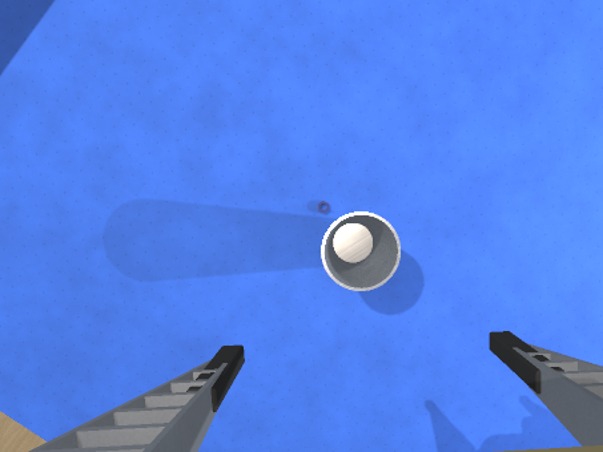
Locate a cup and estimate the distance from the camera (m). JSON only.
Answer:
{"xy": [361, 251], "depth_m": 0.490}

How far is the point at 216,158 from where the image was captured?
0.499 m

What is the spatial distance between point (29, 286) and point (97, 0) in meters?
0.336

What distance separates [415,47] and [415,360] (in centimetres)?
38.2

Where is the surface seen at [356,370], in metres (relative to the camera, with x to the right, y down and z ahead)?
(0.070, 0.184, 0.501)

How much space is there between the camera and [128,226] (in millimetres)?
507

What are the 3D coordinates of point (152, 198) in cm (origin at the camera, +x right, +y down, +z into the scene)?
(-17.3, -3.0, 50.4)

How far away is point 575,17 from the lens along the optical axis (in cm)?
47.0

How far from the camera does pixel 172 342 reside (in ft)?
1.676

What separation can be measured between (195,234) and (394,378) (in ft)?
1.002

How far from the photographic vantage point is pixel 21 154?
510 mm

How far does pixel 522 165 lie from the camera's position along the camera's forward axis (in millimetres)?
480

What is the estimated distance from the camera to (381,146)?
488 mm

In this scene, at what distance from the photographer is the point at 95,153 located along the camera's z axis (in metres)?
0.505
